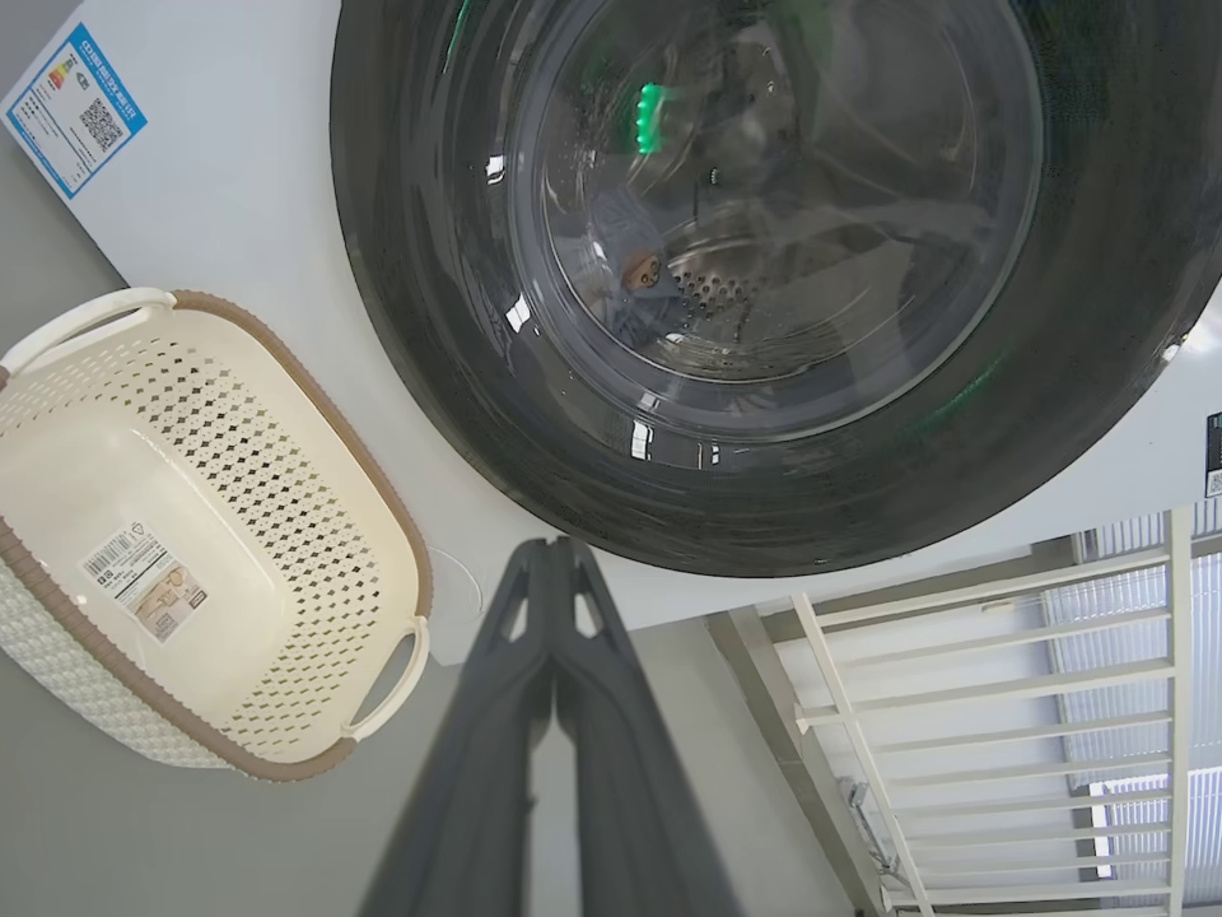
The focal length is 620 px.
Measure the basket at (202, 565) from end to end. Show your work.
Physical size ~ 28.1 cm
Edge pixels: (12, 349), (357, 741)
Apparent size = sqrt((357 - 12)**2 + (741 - 349)**2) = 522 px
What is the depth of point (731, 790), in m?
1.333
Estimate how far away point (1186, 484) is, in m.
0.363
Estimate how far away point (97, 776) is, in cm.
36.8
